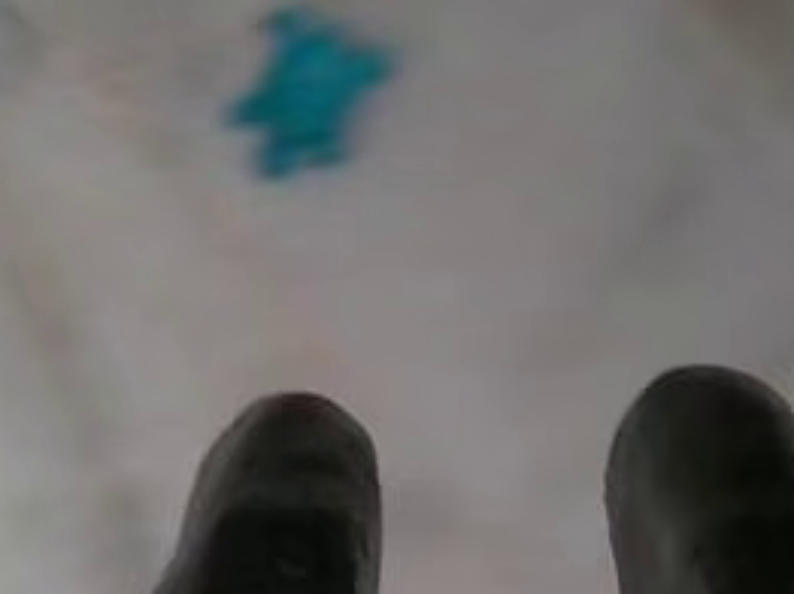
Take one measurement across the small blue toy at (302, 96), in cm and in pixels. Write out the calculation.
True size ~ 9.7 cm
Edges: (262, 177), (338, 25)
Size in the image = sqrt((338 - 262)**2 + (177 - 25)**2) = 170 px
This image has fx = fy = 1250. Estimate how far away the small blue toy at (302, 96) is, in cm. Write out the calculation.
Depth = focal length * true size / size in the image = 1250 * 9.7 / 170 = 71.3 cm
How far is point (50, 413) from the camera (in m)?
0.648
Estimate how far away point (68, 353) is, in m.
0.651
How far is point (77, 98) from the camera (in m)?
0.672
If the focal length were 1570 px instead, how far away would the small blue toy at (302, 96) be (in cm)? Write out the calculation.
Depth = focal length * true size / size in the image = 1570 * 9.7 / 170 = 89.6 cm
